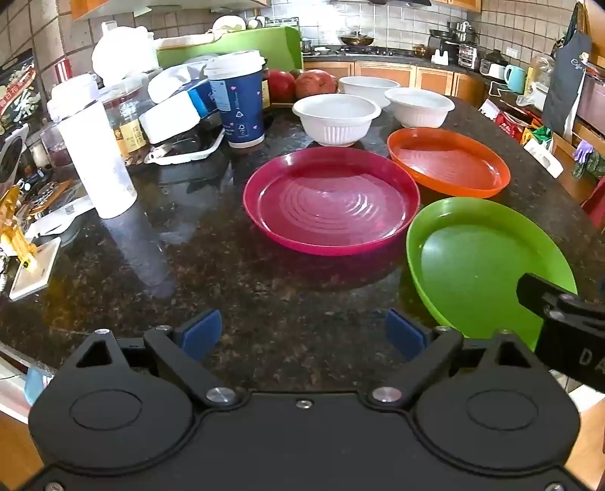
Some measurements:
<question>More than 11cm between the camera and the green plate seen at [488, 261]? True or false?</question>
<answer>True</answer>
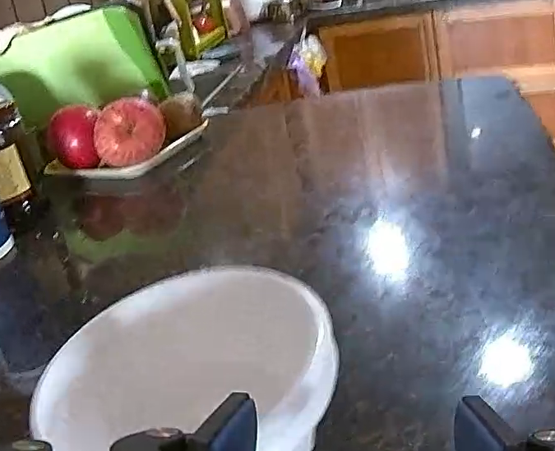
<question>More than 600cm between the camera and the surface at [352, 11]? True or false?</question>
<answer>False</answer>
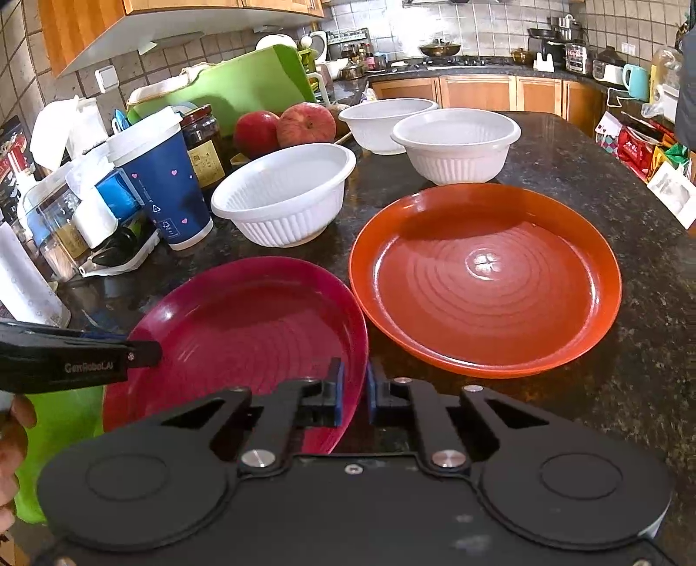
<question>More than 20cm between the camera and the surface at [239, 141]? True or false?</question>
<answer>True</answer>
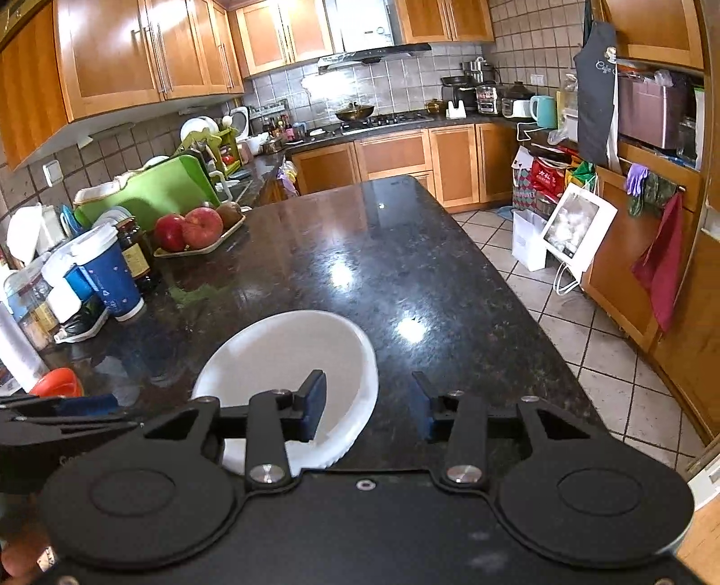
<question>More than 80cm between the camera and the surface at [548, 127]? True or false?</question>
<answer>True</answer>
